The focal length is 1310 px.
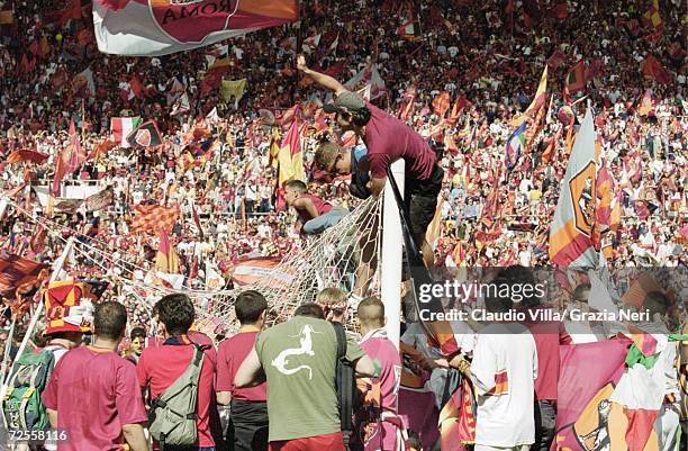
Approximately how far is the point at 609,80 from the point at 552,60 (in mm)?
1389

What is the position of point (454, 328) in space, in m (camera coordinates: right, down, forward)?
(0.62, 0.58, 7.30)

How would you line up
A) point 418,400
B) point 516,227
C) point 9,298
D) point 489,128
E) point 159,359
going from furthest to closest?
point 489,128, point 516,227, point 9,298, point 418,400, point 159,359

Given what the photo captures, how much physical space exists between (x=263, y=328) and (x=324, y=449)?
1.62m

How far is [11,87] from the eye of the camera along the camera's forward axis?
27.9m

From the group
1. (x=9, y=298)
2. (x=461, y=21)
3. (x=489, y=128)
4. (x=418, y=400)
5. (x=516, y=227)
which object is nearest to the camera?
(x=418, y=400)

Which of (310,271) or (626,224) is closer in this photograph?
(310,271)

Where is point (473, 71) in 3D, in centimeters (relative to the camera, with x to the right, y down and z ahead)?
(273, -324, 2756)

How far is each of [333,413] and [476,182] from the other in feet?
52.1

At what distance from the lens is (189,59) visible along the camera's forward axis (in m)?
28.1

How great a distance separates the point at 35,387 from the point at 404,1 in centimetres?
2395

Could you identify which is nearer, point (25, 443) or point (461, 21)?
point (25, 443)

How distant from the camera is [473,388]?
7.16 meters

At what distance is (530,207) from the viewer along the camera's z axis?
2044 centimetres

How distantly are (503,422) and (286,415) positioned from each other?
5.18ft

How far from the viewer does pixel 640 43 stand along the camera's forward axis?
2822 centimetres

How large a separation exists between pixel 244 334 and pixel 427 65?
860 inches

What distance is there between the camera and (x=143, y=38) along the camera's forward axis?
20.9 meters

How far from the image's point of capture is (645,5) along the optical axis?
1139 inches

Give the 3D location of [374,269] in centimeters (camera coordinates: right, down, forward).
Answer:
(18, 26, 781)

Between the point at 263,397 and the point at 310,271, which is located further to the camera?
the point at 310,271

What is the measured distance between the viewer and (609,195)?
42.5 feet

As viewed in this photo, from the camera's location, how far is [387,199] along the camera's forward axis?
7441 millimetres
